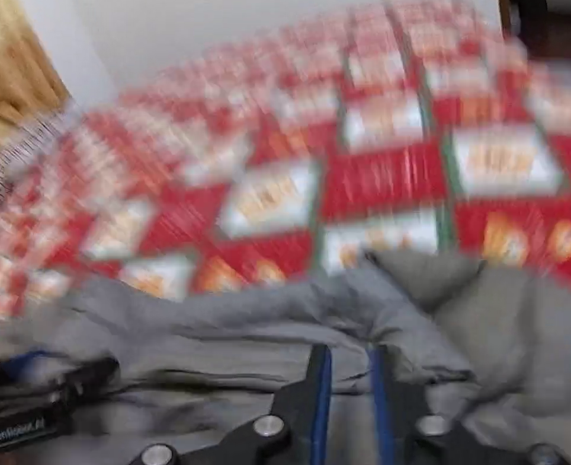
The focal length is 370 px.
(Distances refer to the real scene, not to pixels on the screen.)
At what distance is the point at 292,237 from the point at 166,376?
124 mm

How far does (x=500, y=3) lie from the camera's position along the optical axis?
4.591 ft

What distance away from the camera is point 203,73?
891 millimetres

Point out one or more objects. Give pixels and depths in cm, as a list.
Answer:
- jacket [504, 335]: 11.3 cm

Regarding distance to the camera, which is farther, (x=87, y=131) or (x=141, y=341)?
(x=87, y=131)

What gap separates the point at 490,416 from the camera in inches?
3.82

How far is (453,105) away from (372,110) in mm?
83

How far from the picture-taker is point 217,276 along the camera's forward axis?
252mm

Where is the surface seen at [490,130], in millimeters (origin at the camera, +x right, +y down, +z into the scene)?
(165, -89, 258)

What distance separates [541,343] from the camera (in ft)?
0.336

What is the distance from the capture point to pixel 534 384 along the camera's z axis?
9.5cm

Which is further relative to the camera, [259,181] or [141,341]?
[259,181]

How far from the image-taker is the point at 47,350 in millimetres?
232

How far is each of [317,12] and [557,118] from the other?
1.783 meters

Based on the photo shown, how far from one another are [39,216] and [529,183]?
2.536 feet

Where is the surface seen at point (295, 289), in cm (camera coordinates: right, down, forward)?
(0.5, 2.8, 17.7)

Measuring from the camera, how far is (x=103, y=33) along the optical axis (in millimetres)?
1865

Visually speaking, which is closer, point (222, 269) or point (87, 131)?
point (222, 269)
